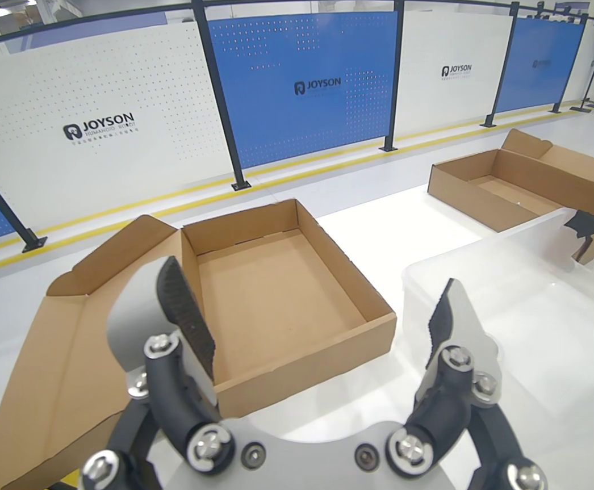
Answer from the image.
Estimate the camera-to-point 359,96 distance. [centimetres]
About 215.7 centimetres.

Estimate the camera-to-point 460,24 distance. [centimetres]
About 213.9 centimetres.

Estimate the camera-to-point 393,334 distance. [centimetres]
About 29.9 centimetres.

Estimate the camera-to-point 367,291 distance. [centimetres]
About 34.1 centimetres.

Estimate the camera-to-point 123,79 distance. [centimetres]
About 155.4 centimetres.

